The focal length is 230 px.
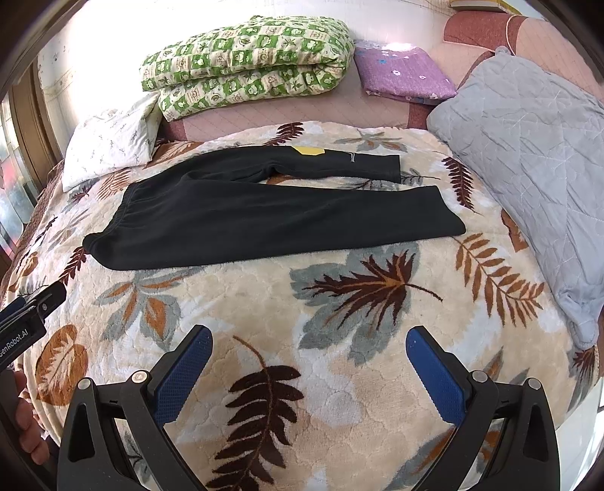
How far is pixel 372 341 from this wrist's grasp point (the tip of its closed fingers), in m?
0.085

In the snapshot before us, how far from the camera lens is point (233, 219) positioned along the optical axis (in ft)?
0.946

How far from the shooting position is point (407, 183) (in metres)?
0.349

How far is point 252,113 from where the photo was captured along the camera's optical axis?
19.83 inches

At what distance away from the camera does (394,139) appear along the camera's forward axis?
0.483 m

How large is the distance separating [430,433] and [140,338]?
0.281 metres

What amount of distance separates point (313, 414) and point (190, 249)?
0.742 feet

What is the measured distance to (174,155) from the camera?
0.486m

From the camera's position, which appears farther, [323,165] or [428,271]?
[323,165]

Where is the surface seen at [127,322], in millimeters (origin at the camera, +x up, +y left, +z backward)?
(-70, 203, -197)

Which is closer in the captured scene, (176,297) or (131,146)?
(176,297)

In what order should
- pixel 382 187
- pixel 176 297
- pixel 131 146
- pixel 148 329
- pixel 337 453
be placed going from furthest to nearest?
pixel 131 146, pixel 382 187, pixel 176 297, pixel 148 329, pixel 337 453

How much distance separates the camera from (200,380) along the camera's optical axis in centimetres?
16.4

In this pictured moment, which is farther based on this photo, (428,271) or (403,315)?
(428,271)

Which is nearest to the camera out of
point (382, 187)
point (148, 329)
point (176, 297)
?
point (148, 329)

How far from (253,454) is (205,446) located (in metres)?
0.040

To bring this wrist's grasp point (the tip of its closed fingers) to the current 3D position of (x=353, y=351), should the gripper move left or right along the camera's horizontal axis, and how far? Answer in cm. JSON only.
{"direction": "right", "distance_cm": 3.7}

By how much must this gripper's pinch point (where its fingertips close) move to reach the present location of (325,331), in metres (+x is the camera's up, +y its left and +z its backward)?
(-0.026, -0.014, -0.067)

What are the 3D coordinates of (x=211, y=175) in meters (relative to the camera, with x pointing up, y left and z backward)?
(0.147, 0.166, -0.359)

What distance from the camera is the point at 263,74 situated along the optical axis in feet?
1.293

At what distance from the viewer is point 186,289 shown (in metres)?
0.229

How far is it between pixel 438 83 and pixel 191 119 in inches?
26.41

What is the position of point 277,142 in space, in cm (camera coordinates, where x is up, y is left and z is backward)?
(26.1, 6.8, -46.9)

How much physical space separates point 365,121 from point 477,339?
57.1 cm

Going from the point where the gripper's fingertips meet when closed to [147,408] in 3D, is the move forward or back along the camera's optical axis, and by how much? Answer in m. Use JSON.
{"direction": "back", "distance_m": 0.081}

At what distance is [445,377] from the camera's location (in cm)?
6.9

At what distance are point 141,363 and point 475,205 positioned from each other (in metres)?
0.509
